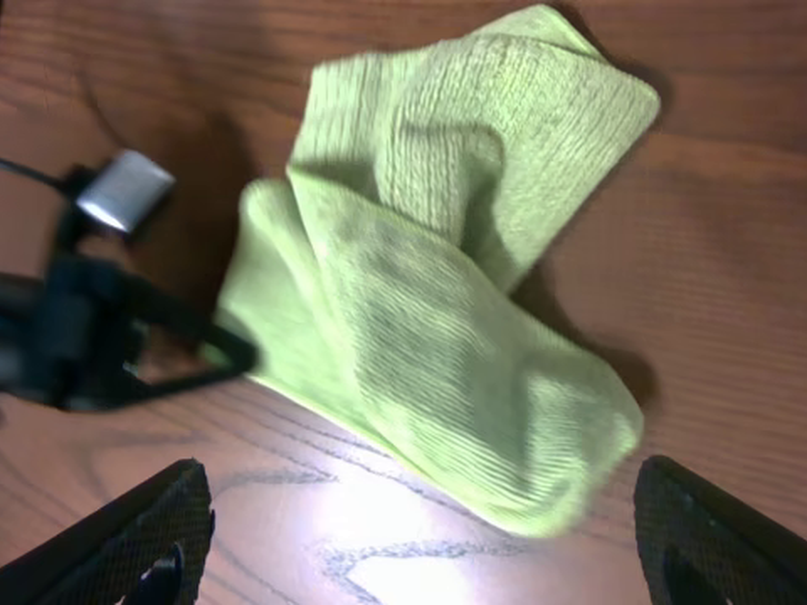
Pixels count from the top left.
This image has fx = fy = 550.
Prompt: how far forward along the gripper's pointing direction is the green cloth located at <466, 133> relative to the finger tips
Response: 7.3 in

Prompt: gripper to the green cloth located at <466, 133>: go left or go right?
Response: Right

